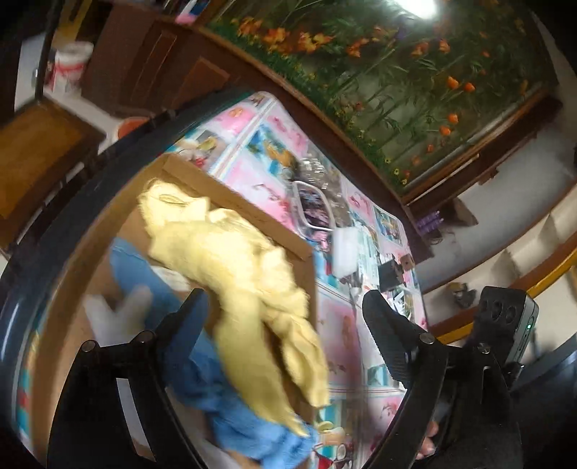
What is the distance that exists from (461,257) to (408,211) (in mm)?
630

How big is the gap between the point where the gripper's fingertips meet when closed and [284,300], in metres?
0.062

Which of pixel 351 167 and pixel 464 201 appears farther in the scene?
pixel 464 201

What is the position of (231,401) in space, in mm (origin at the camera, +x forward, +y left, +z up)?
(118, 37, -113)

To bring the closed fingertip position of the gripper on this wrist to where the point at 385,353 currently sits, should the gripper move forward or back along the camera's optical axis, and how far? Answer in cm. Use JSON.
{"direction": "back", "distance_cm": 5.0}

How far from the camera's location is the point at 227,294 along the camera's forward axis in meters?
0.156

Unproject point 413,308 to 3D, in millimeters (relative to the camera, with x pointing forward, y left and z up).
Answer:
(532, -362, -204)

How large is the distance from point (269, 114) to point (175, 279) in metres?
0.426

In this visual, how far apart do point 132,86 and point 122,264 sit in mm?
1413

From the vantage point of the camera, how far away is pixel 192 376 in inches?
4.58

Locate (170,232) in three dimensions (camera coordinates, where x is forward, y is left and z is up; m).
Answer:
(0.156, 0.090, 0.003)

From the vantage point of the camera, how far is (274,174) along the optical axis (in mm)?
372

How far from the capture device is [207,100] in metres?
0.350

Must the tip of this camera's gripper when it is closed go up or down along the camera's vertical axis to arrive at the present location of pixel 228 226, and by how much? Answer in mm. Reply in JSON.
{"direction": "up", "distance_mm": 43}

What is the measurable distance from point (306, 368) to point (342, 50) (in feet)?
4.459

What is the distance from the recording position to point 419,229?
4.994 feet

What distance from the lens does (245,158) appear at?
0.325m

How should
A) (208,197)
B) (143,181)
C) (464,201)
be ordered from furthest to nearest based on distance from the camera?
(464,201) > (208,197) > (143,181)

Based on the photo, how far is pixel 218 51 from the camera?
2.795 ft

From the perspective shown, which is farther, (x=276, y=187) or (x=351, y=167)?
(x=351, y=167)

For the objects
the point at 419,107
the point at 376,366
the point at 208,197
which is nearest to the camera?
the point at 208,197

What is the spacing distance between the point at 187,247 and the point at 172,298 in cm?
4.0

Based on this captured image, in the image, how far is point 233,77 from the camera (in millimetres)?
969

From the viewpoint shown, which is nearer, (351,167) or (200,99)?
(200,99)

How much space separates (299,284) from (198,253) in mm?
133

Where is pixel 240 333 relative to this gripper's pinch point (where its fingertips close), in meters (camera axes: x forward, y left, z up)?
(0.010, 0.031, -0.032)

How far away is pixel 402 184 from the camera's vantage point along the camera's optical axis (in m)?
1.439
